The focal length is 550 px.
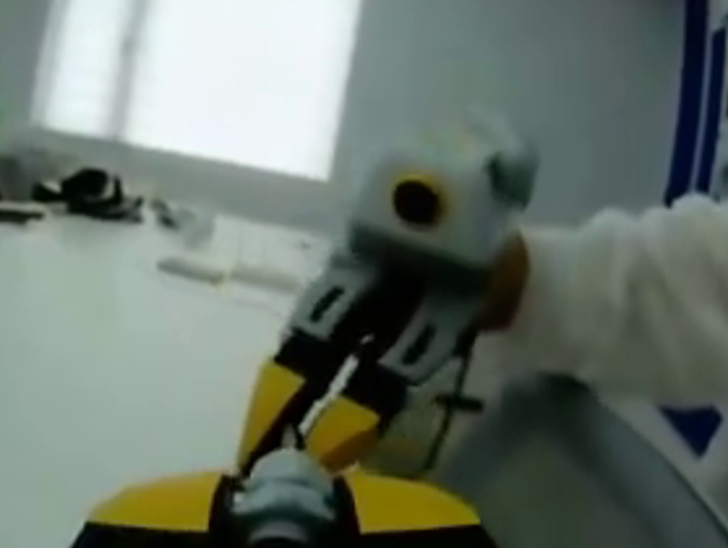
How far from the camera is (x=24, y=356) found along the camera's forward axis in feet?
2.021

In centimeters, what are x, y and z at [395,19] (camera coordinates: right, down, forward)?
(17.3, -116.9, 237.4)

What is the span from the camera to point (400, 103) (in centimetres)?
245.0

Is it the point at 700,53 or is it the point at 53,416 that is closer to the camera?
the point at 53,416

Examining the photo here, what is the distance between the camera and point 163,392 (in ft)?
2.121

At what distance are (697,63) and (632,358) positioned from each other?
2.386m

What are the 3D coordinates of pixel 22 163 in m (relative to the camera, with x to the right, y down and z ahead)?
(-1.499, -0.473, 2.069)

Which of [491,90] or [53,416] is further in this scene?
[491,90]

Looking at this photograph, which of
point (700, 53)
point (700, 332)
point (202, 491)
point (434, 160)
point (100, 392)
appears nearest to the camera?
point (202, 491)

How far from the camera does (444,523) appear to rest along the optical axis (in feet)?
0.283

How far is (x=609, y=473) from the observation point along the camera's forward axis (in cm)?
26.5

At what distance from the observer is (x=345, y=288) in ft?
0.883

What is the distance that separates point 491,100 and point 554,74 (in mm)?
339

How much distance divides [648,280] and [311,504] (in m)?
0.300

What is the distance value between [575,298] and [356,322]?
149 millimetres

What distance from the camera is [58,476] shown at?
42.3 centimetres

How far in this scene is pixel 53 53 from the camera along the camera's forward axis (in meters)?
2.469

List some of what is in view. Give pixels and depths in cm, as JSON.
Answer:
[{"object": "gland", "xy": [283, 489], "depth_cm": 10.2}]
